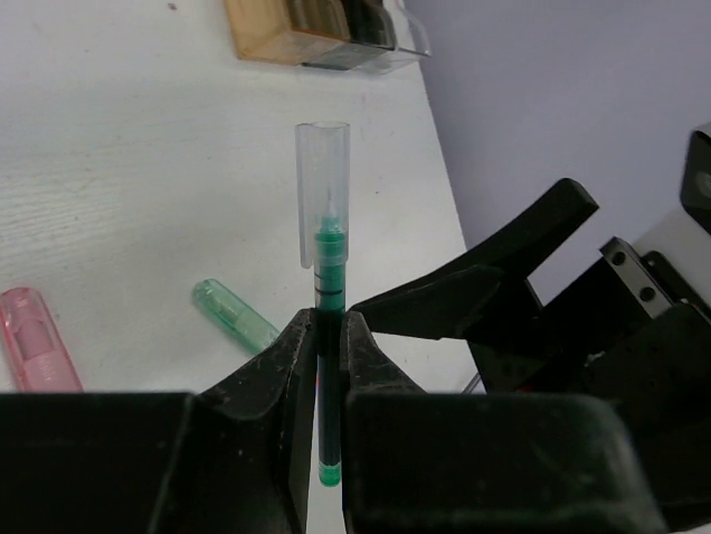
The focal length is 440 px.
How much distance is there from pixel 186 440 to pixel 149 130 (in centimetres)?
30.8

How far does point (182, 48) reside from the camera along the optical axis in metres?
0.327

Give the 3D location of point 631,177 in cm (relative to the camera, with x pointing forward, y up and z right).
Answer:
(58.5, 11.9, 36.5)

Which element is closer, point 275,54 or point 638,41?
point 275,54

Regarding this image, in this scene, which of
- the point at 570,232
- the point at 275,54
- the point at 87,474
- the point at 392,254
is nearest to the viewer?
the point at 87,474

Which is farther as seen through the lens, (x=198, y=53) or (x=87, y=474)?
(x=198, y=53)

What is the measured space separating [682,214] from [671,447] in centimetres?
9.1

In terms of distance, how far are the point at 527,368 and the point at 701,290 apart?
7.6 centimetres

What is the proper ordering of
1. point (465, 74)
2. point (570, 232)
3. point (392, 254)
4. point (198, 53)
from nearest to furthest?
point (570, 232)
point (198, 53)
point (392, 254)
point (465, 74)

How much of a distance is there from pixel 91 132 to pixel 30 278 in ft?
0.318

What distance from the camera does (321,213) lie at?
0.405 feet

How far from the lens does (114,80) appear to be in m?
0.284

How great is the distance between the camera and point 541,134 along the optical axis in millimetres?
625

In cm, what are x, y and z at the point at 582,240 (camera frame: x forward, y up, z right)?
(64.2, 3.9, 33.1)

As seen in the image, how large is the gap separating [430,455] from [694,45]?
67.1cm

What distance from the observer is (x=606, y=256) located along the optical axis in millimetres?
191

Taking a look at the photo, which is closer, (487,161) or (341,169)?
(341,169)

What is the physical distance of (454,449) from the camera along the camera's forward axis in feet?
0.103

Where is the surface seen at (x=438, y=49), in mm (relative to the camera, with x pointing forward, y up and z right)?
(661, 326, 125)

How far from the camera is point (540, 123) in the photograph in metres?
0.622

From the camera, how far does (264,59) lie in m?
0.383

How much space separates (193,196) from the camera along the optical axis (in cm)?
32.1

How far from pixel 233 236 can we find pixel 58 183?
0.404ft
